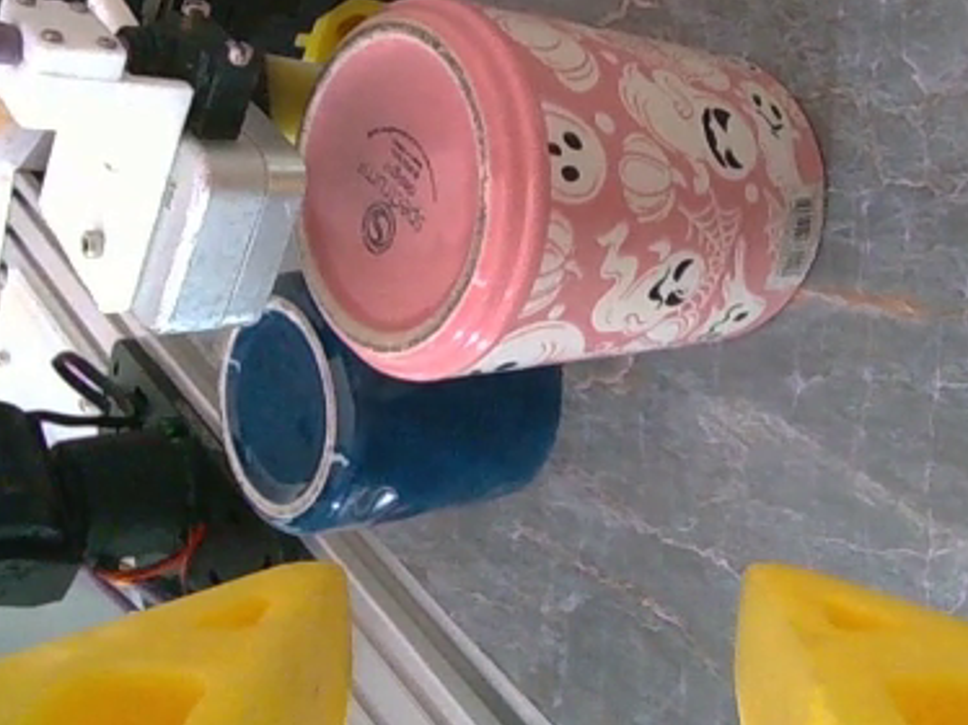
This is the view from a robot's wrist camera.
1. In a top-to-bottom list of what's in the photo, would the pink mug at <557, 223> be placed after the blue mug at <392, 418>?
no
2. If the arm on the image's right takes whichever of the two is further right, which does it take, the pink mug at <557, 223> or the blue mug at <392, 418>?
the pink mug
